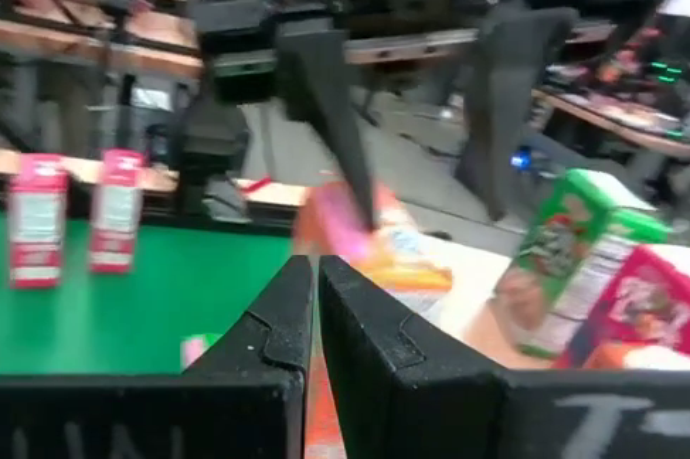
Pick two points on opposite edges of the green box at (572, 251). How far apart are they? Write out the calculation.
Real size ≈ 13.1 cm
Edge pixels: (502, 326), (629, 191)
Size in the image = √((629 − 502)² + (326 − 191)²) = 185 px
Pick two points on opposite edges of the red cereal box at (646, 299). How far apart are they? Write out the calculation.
Real size ≈ 5.1 cm
Edge pixels: (646, 245), (646, 343)
Size in the image = 343 − 245 = 98 px
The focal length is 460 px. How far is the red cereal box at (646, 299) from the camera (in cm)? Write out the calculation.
Depth = focal length × real size ÷ size in the image = 460 × 5.1 ÷ 98 = 23.9 cm
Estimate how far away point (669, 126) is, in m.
2.810
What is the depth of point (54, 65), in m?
1.617
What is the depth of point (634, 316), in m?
0.238
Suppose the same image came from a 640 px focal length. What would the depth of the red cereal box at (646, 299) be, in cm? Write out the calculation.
Depth = focal length × real size ÷ size in the image = 640 × 5.1 ÷ 98 = 33.3 cm
